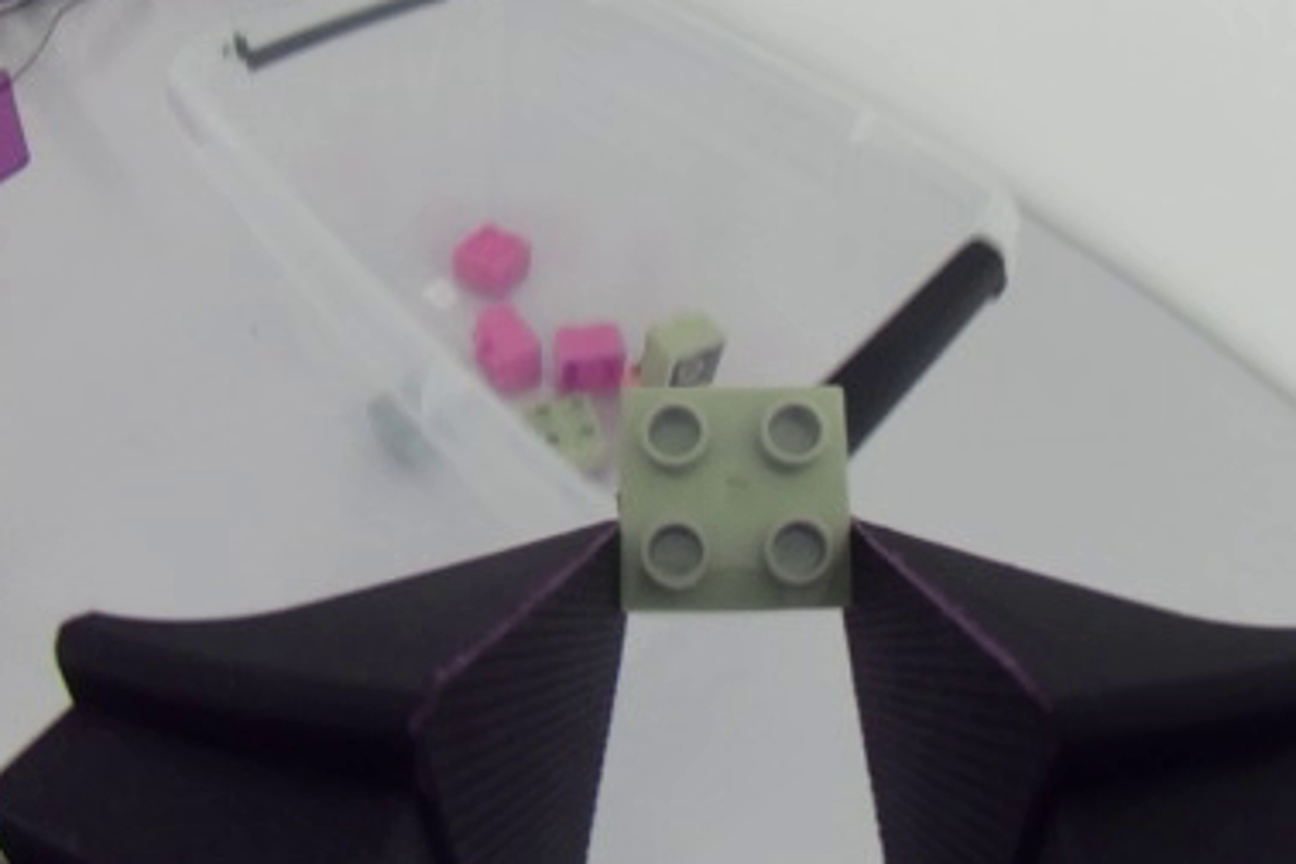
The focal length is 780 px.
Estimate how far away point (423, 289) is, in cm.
40.6
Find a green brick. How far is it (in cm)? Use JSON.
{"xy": [735, 516], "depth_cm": 10.0}
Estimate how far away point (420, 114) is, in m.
0.352
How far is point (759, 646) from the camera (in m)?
0.309
